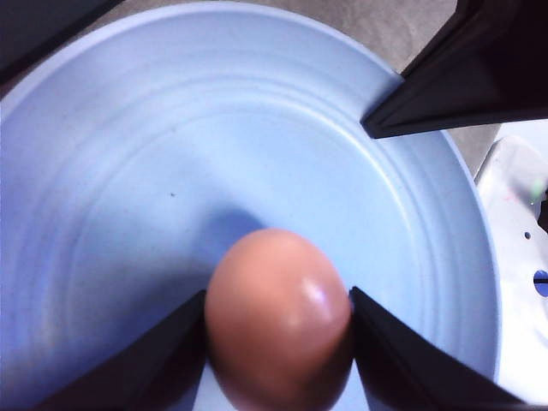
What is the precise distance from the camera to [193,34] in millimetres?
123

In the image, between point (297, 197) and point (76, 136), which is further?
point (297, 197)

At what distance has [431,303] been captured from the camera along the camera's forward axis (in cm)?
17.3

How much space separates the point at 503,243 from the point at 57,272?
29.7 cm

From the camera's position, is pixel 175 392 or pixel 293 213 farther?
pixel 293 213

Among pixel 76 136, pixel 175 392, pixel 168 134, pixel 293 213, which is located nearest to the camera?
pixel 175 392

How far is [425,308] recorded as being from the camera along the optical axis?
0.17 metres

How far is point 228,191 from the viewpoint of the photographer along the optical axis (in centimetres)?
14.7

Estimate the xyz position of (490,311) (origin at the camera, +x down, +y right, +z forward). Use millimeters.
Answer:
(45, 87, 166)

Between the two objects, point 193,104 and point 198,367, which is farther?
point 193,104

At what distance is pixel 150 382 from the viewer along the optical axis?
0.252 ft

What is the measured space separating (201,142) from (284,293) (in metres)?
0.07

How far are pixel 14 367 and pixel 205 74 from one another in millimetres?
103

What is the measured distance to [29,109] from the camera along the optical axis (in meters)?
0.10

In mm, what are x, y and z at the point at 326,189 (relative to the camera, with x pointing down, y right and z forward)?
(-7, 18, 165)

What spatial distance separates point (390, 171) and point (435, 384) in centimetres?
11.6

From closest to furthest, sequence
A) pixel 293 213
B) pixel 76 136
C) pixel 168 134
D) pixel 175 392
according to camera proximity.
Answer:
pixel 175 392 → pixel 76 136 → pixel 168 134 → pixel 293 213

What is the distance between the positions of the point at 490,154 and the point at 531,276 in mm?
101

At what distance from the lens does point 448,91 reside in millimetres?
136

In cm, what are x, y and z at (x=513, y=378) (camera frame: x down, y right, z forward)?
(12.0, 15.8, 27.1)

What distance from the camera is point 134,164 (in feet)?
0.43

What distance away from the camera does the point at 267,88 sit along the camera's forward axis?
150 mm
